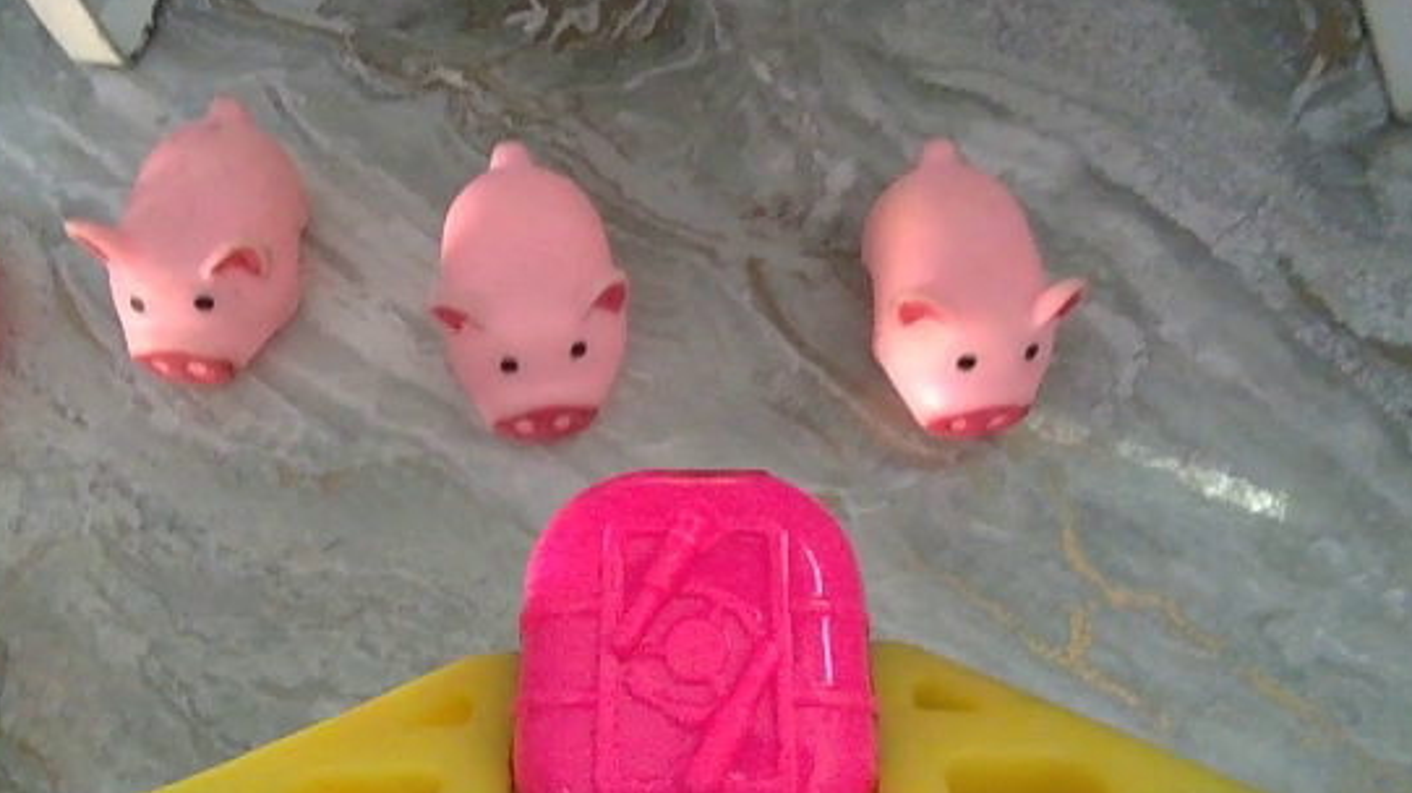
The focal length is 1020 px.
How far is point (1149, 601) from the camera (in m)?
0.168
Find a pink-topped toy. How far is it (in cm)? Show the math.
Position in the image: (698, 682)
Endpoints: (518, 686), (873, 686)
Size in pixels = 873 − 518 = 355 px
Real size ≈ 2.4 cm
Distance from the camera = focal length × real size / size in pixels = 1020 × 2.4 / 355 = 6.9 cm
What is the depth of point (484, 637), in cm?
16.5
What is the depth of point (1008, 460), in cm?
17.9
